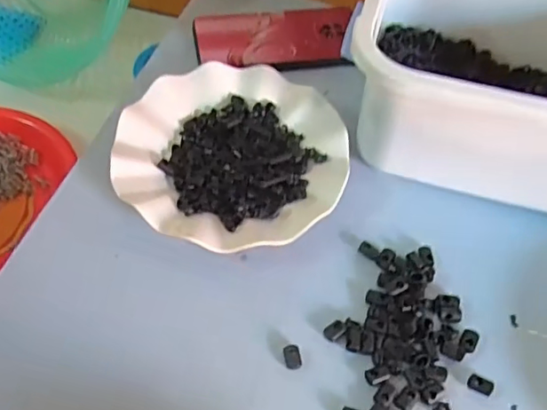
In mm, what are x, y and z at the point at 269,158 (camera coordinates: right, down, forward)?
(-3, -38, 450)

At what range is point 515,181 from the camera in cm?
42.1

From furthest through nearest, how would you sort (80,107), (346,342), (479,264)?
(80,107), (479,264), (346,342)

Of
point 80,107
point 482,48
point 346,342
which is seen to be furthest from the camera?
point 80,107

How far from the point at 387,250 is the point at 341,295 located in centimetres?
5.3

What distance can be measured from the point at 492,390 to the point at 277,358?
141 mm

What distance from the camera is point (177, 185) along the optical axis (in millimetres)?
429

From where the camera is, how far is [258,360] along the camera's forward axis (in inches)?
14.59

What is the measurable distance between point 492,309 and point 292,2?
36.1 centimetres

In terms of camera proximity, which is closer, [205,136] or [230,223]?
[230,223]

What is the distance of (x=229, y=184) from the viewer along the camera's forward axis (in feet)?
1.403

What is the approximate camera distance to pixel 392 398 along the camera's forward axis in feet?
1.185

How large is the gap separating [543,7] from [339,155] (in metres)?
0.218

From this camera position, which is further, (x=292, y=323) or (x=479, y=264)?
(x=479, y=264)

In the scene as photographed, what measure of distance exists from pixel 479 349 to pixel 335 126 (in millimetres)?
200

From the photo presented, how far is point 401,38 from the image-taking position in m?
0.483

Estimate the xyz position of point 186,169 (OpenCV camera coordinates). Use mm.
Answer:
(-70, -29, 435)

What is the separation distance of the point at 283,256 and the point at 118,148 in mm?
155

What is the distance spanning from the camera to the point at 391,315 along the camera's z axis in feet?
1.281

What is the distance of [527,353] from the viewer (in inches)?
15.34

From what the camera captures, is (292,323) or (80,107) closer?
(292,323)

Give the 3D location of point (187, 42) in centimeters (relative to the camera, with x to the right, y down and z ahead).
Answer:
(-8.4, -15.9, 53.3)

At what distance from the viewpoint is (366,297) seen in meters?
0.398
